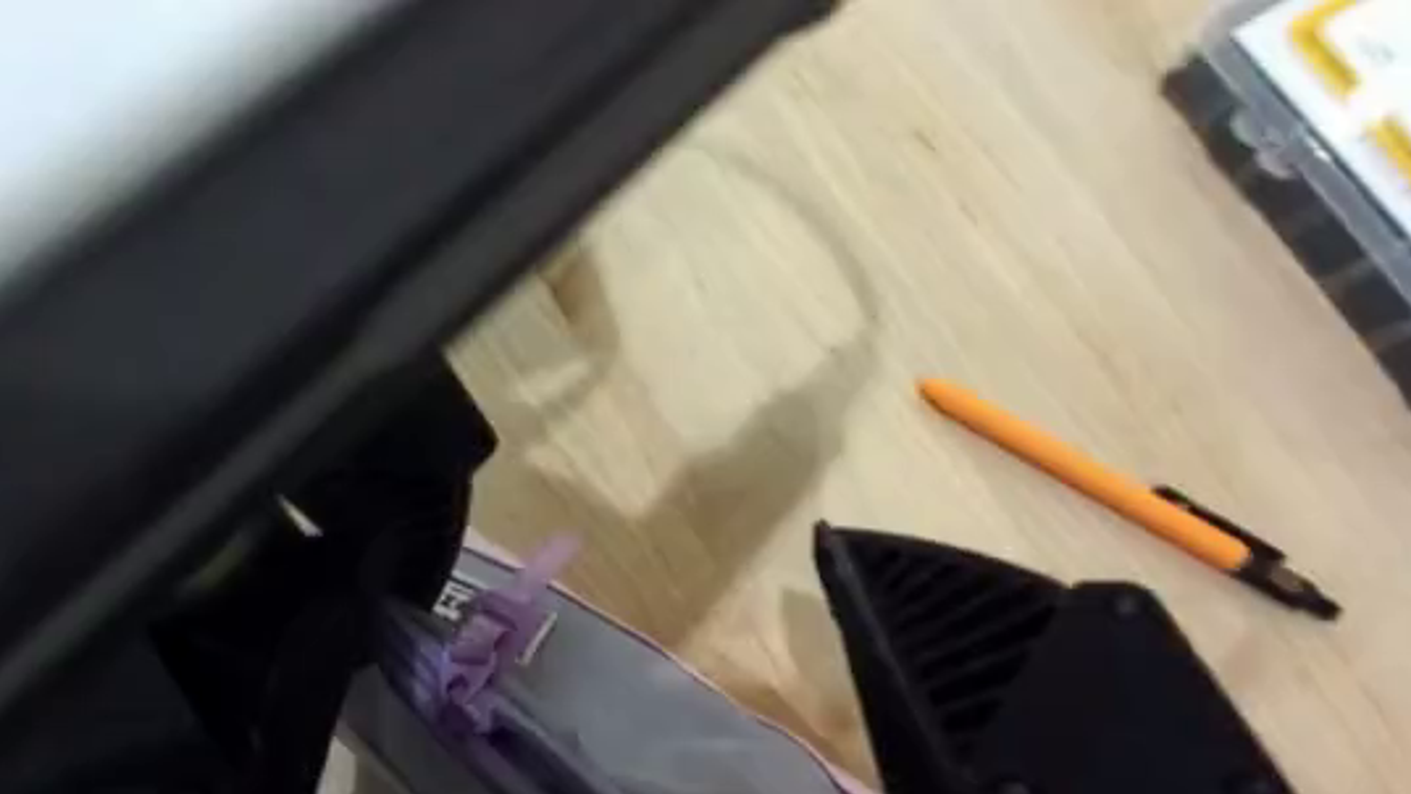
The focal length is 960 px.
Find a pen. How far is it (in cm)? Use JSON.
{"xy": [1160, 508], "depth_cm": 31.1}
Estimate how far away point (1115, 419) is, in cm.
32.6
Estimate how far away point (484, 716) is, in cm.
22.7
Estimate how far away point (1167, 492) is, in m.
0.314
